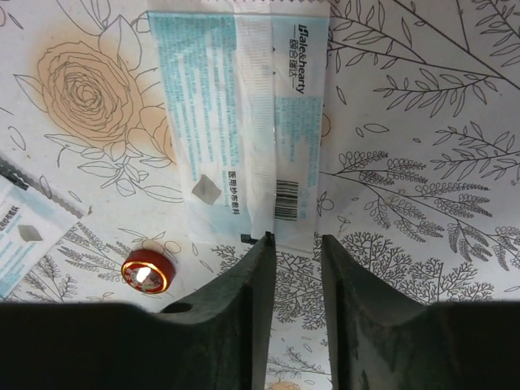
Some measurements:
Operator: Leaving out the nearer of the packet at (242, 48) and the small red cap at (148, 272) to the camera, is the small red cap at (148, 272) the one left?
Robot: yes
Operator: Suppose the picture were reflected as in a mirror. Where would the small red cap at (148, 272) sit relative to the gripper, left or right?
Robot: right
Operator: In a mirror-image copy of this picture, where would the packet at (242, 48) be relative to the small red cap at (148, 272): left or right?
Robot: left
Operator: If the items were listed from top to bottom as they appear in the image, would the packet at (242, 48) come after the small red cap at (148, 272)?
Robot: no
